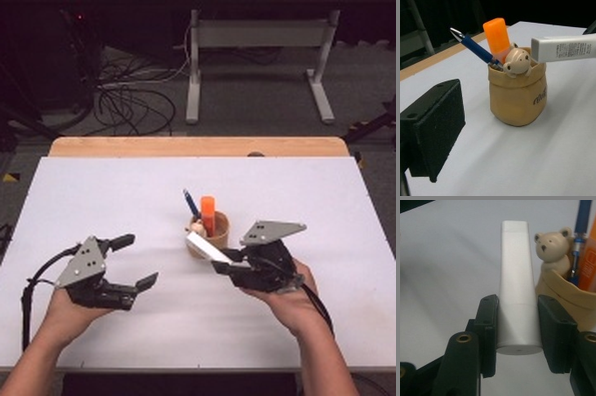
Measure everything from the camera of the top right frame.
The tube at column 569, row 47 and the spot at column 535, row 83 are 7.1 centimetres apart.
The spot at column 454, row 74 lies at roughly 40.2 centimetres from the camera.
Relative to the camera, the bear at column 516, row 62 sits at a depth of 19.3 centimetres.
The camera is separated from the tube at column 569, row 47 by 16.1 centimetres.
